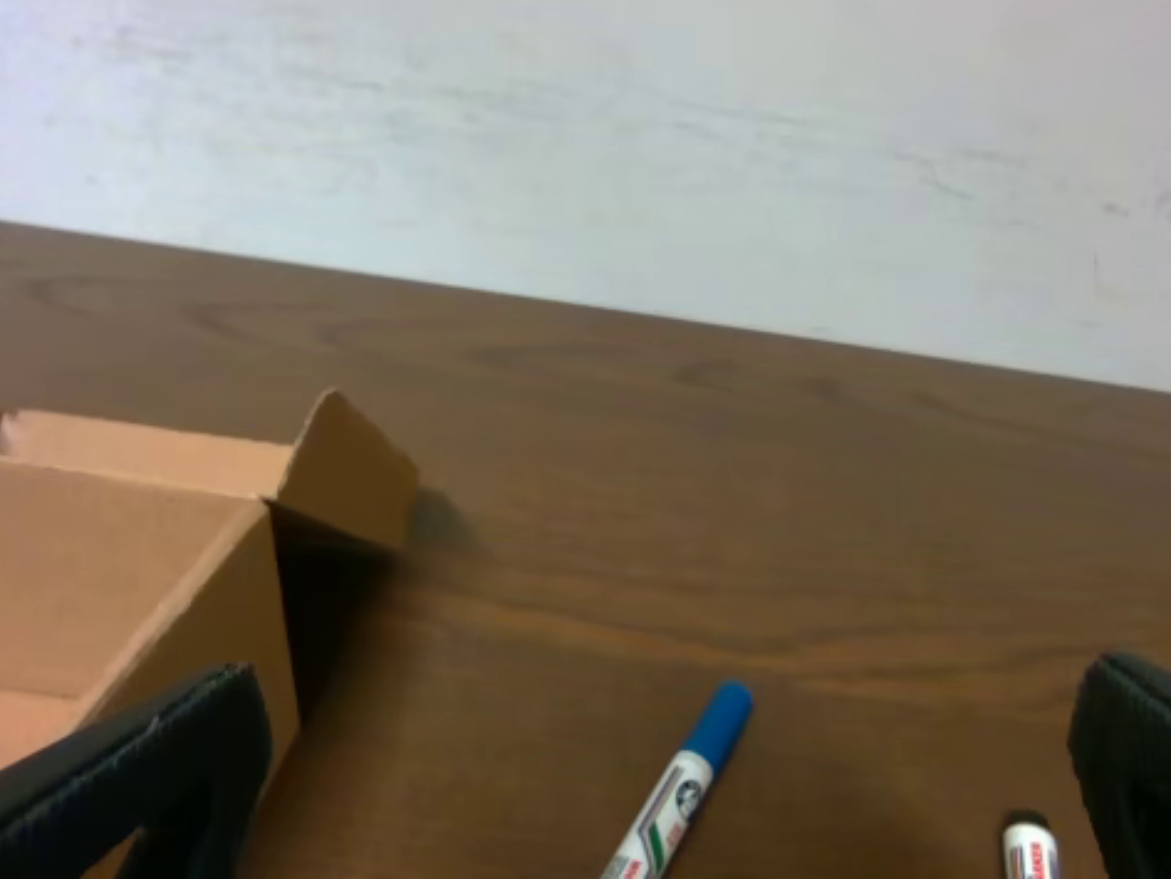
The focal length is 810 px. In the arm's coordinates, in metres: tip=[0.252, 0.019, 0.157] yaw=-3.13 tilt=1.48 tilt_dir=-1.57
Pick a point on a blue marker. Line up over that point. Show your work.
Blue marker: at (657, 840)
Going straight down, the gripper lands: below the picture
Error right in the picture ≈ 0.018 m
Error up in the picture ≈ 0.086 m
Picture right, in the arm's axes = (cos(yaw), sin(yaw)) = (cos(-3.13), sin(-3.13)) = (-1.000, -0.012)
Picture up, in the arm's axes = (-sin(yaw), cos(yaw)) = (0.012, -1.000)
Move = error right · picture right + error up · picture up = 0.018 · (-1.000, -0.012) + 0.086 · (0.012, -1.000) = (-0.017, -0.086) m
New position = tip + move = (0.252, 0.019) + (-0.017, -0.086) = (0.235, -0.067) m
Length of the move = √((-0.017)² + (-0.086)²) = 0.088 m
Lined up before the move (within 0.02 m)? 0.088 ≥ 0.02, so no
